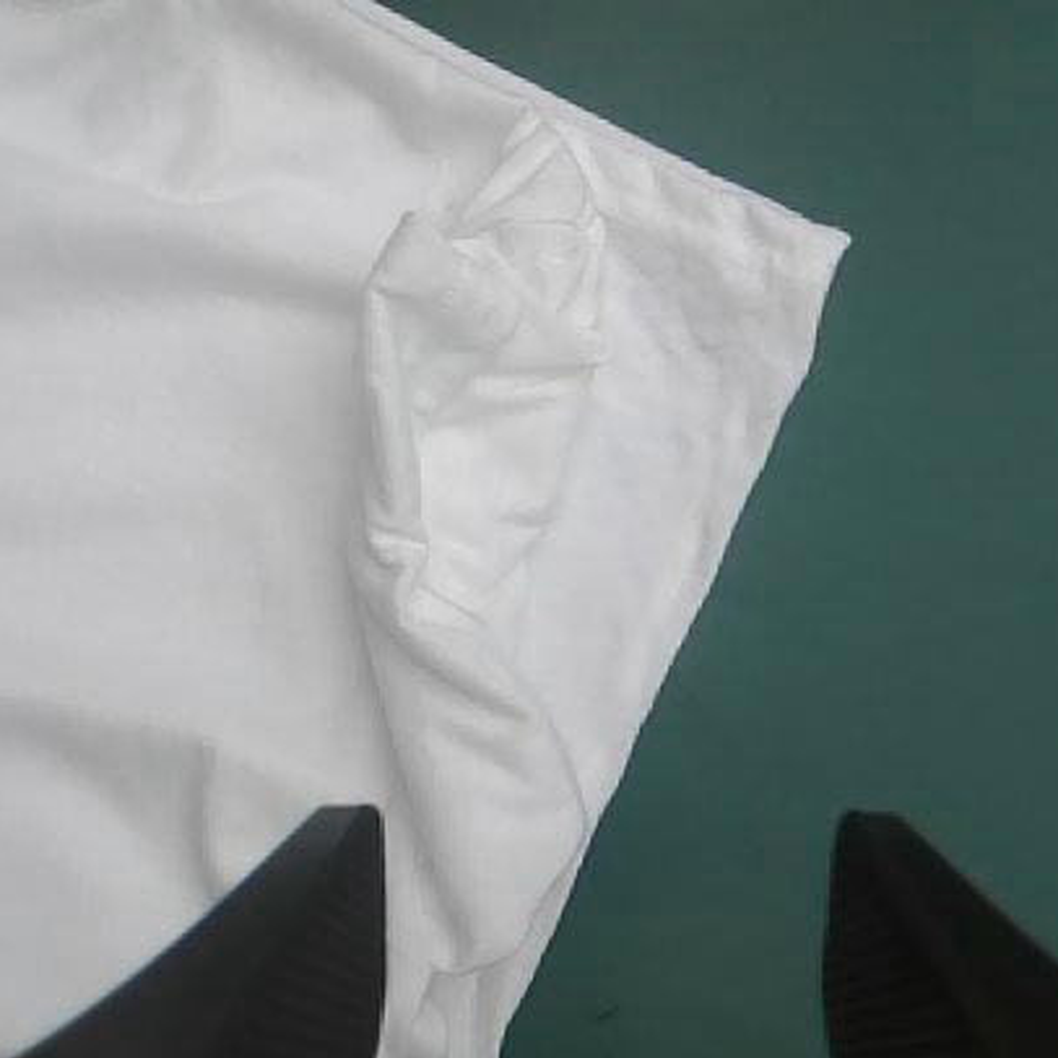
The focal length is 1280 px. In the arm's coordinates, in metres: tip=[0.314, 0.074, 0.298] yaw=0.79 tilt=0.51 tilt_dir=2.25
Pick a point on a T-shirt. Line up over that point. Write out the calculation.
T-shirt: at (276, 404)
Going straight down, the gripper lands at: (548, 806)
Gap right in the picture: about -0.073 m
Gap up in the picture: about 0.102 m
Picture right, in the arm's axes = (cos(yaw), sin(yaw)) = (cos(0.79), sin(0.79)) = (0.704, 0.710)
Picture up, in the arm's axes = (-sin(yaw), cos(yaw)) = (-0.710, 0.704)
Move = gap right * picture right + gap up * picture up = -0.073 * (0.704, 0.710) + 0.102 * (-0.710, 0.704) = (-0.124, 0.020) m
Goal = tip + move = (0.314, 0.074) + (-0.124, 0.020) = (0.190, 0.094) m
Distance to move = sqrt((-0.124)^2 + 0.020^2) = 0.126 m
Lined up before the move (within 0.02 m)? 0.126 >= 0.02, so no
